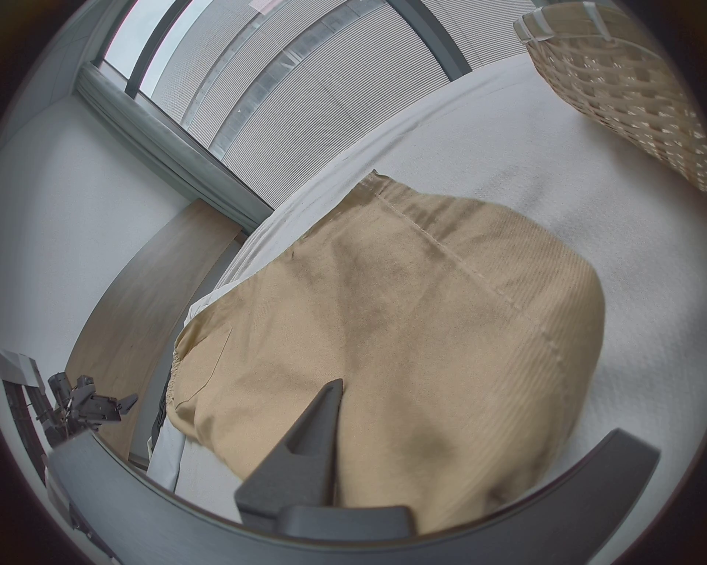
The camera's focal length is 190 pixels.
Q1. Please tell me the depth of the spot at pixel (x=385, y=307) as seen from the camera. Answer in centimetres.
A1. Estimated at 11.9 centimetres.

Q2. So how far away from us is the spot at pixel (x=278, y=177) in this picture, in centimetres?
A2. I'd estimate 107.1 centimetres.

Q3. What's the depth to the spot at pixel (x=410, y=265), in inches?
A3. The depth is 4.7 inches.

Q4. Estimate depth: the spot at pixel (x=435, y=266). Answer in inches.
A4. Its depth is about 4.2 inches.

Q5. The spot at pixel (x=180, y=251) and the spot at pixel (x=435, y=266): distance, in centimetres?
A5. Around 124.7 centimetres.

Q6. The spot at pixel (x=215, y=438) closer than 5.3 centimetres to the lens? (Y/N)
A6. N

